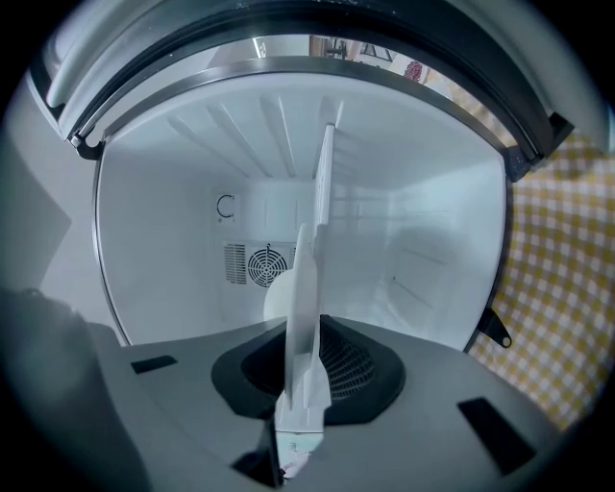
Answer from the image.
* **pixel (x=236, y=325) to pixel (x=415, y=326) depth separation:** 13.3 cm.
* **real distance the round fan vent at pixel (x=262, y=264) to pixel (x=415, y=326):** 28.7 cm.
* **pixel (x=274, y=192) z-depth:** 25.8 cm.
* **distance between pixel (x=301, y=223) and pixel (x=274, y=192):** 7.7 cm.
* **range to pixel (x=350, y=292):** 29.8 cm.
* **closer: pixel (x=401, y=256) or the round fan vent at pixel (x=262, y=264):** Pixel (x=401, y=256).
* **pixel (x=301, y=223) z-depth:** 27.0 cm.
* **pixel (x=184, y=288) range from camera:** 20.3 cm.
